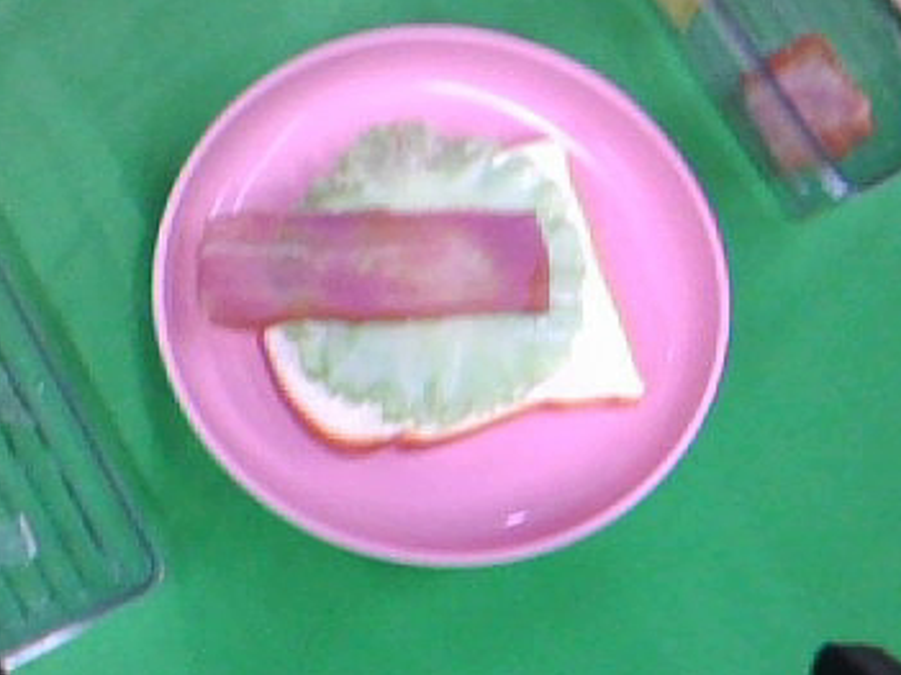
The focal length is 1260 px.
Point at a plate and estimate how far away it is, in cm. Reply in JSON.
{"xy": [522, 488], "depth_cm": 47.3}
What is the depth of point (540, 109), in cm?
49.4
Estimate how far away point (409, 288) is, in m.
0.458
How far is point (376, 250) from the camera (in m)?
0.461
